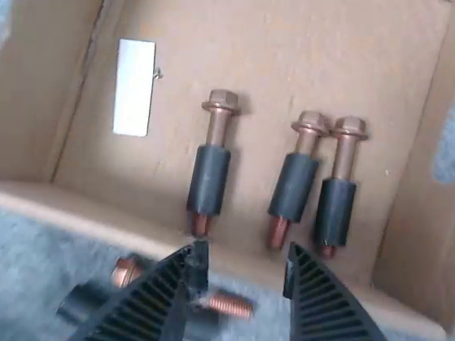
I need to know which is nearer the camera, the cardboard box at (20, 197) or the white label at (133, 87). the cardboard box
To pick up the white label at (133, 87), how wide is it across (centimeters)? about 1.8 cm
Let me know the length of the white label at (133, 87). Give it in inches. about 2.0 in
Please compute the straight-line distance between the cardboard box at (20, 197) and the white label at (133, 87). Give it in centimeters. about 9.0 cm
